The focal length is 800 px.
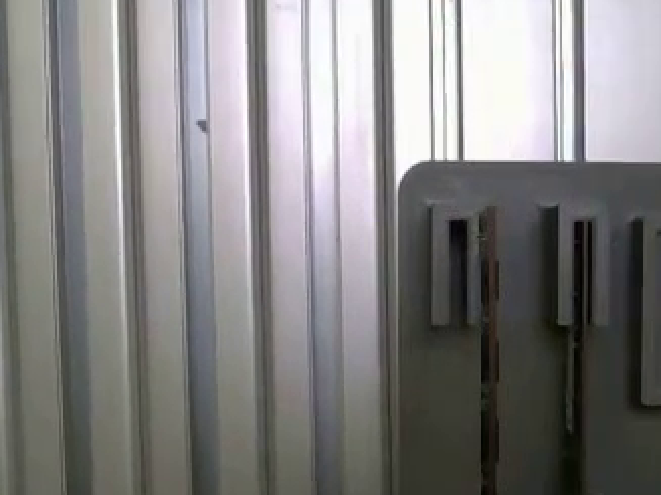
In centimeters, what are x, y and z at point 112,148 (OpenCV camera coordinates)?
(-6.6, -3.0, 25.9)

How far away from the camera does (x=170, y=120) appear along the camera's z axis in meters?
0.258

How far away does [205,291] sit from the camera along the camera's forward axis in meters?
0.256

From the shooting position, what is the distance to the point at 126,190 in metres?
0.258

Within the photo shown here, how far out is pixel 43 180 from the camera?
260 millimetres

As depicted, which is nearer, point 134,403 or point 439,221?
point 439,221

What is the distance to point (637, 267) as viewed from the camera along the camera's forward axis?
23.3cm

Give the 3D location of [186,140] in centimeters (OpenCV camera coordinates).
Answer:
(-4.4, -3.3, 25.8)

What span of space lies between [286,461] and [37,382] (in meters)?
0.081

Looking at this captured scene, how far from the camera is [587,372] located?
21.8cm

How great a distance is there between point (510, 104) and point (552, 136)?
17 millimetres

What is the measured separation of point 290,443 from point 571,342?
93mm

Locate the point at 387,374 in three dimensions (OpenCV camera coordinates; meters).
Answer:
(0.018, 0.040, 0.250)

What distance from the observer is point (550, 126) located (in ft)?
0.813

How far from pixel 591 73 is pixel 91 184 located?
6.28 inches

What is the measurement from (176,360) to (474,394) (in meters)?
0.093

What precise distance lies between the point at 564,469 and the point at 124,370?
141 mm

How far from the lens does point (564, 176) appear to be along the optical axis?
24.0 centimetres

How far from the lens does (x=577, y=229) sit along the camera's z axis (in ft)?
0.727

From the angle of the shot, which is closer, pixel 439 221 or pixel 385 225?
pixel 439 221
